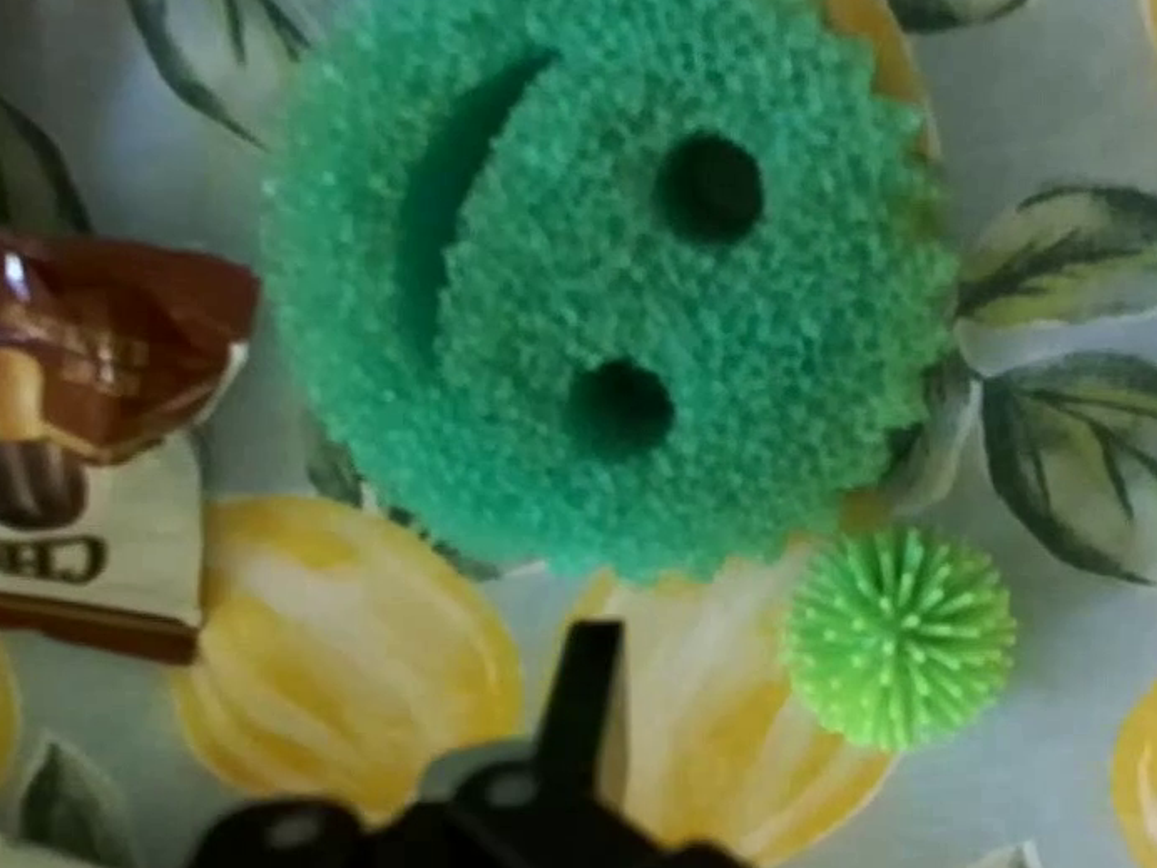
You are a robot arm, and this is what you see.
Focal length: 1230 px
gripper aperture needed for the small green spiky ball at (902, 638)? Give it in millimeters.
Approximately 37 millimeters.

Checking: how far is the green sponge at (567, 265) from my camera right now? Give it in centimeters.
Approximately 17 centimeters.

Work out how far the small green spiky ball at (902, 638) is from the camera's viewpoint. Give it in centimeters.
Approximately 20 centimeters.

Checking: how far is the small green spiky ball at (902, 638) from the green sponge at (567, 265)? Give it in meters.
Approximately 0.08 meters.

